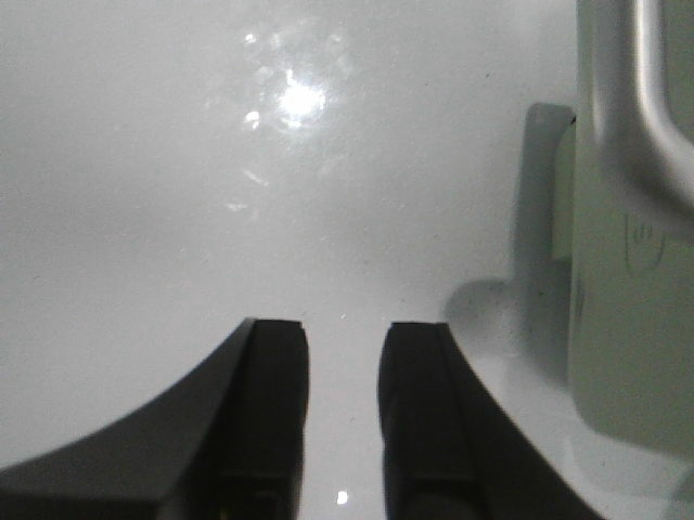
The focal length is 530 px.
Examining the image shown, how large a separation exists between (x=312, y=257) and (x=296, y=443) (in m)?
0.255

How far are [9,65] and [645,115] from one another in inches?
14.49

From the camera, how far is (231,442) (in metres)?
0.078

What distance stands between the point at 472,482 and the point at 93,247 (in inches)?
11.93

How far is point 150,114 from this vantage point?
345 millimetres

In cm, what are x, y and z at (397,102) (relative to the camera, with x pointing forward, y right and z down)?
(36.4, 3.4, -9.1)

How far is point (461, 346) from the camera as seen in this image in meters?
0.329

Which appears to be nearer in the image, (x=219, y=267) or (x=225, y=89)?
(x=219, y=267)

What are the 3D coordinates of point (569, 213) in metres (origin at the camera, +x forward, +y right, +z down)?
(0.323, 0.134, -0.013)

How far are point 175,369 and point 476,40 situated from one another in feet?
0.979

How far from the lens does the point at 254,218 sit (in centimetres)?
33.5

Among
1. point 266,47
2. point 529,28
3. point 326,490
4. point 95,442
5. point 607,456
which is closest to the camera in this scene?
point 95,442

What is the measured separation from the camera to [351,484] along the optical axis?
0.997ft

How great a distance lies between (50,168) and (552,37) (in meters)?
0.352

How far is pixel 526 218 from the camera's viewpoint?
1.159 ft

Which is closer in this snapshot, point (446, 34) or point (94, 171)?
point (94, 171)

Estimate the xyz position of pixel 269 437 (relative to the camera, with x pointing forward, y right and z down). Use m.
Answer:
(0.079, -0.012, 0.030)

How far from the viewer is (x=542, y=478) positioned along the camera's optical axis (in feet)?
0.234

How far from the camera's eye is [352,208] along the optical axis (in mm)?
343

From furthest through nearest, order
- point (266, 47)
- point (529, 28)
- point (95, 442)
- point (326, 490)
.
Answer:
point (529, 28), point (266, 47), point (326, 490), point (95, 442)

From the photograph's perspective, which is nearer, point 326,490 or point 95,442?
point 95,442

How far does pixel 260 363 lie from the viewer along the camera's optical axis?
9.8 cm

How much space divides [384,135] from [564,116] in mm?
129
